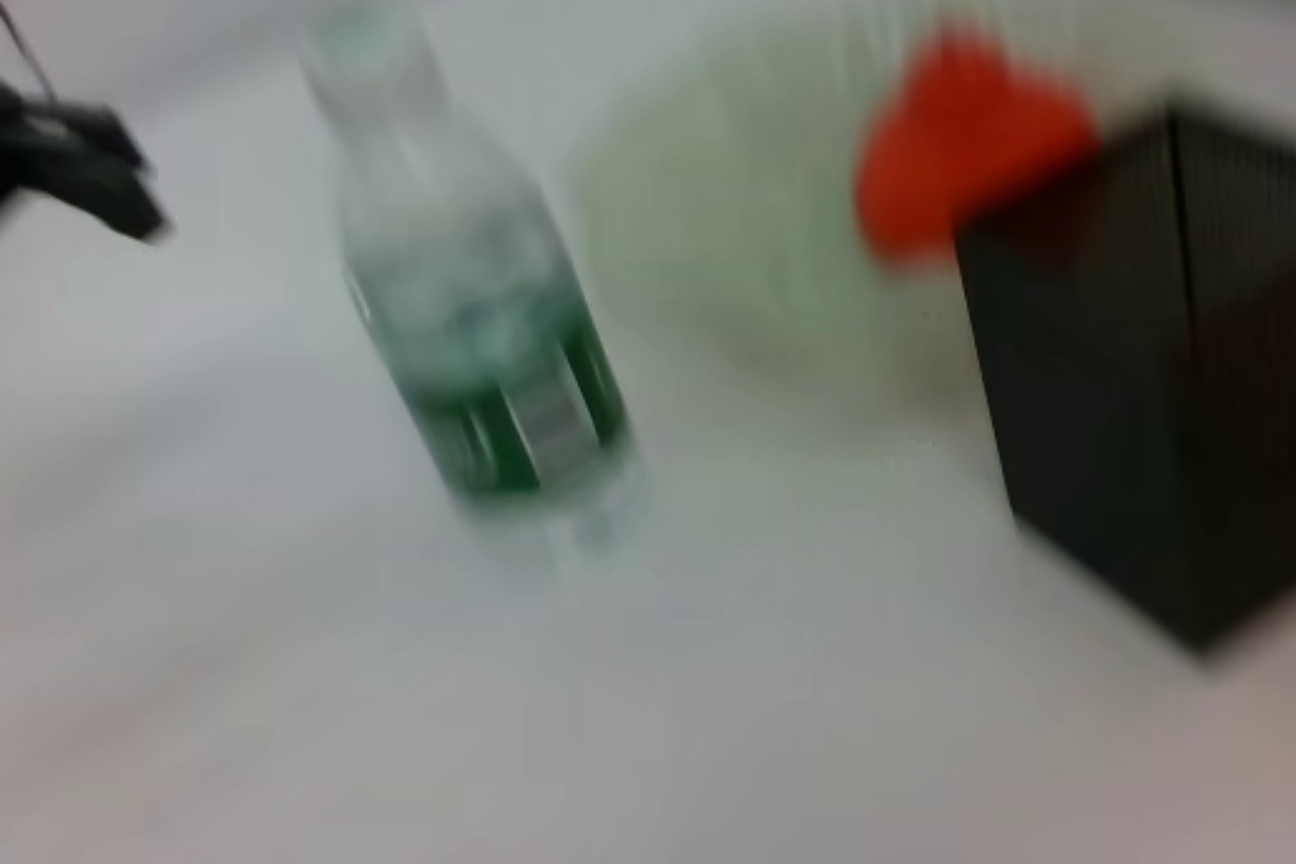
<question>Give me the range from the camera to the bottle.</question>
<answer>39.3 cm</answer>
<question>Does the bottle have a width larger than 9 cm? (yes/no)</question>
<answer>no</answer>
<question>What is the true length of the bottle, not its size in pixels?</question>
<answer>13.8 cm</answer>
